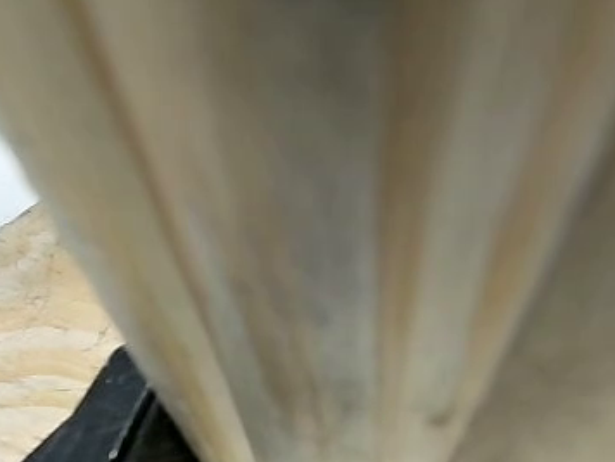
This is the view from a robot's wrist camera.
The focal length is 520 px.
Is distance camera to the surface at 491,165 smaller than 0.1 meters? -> yes
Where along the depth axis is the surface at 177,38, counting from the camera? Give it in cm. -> ~5 centimeters
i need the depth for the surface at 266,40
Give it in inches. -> ~2 inches
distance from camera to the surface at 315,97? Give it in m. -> ~0.05 meters
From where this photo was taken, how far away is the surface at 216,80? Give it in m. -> ~0.05 meters
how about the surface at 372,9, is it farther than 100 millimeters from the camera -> no
